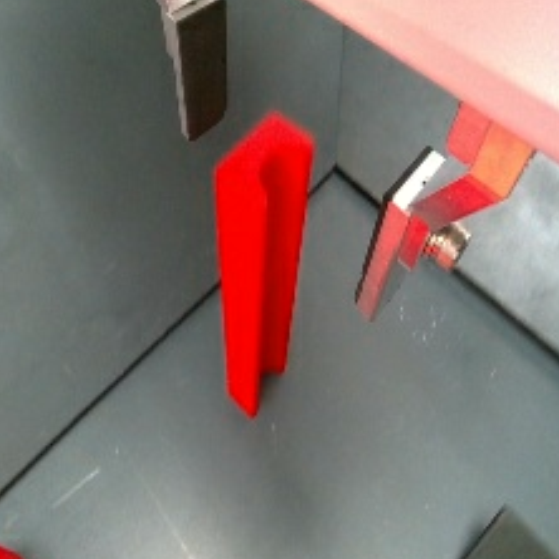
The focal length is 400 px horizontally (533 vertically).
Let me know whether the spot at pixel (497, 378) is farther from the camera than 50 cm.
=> no
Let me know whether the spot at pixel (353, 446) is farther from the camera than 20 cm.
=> yes
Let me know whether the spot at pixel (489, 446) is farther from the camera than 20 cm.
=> yes
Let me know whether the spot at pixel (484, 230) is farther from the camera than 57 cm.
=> no
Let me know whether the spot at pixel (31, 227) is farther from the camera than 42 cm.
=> no
